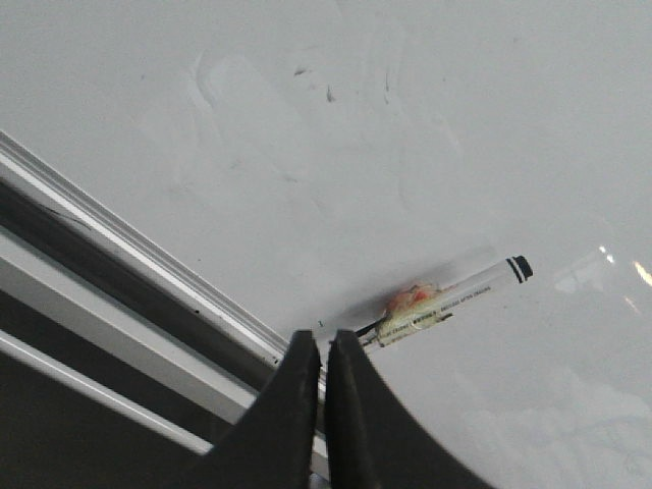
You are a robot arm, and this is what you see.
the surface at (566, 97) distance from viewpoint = 0.245 m
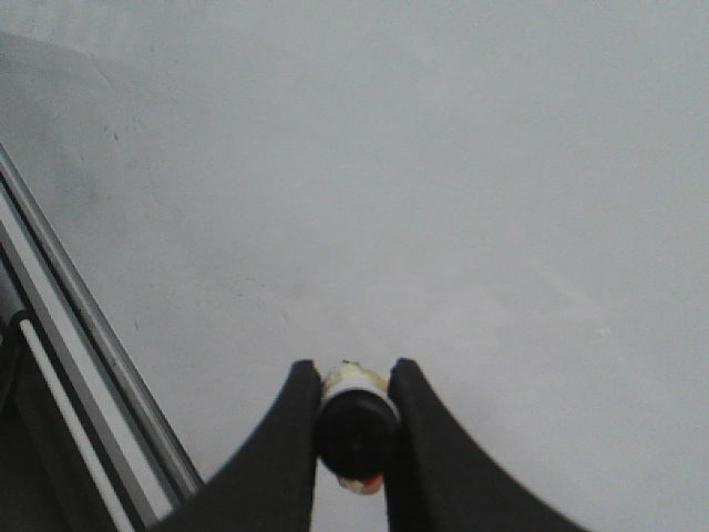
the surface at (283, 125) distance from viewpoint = 0.294 m
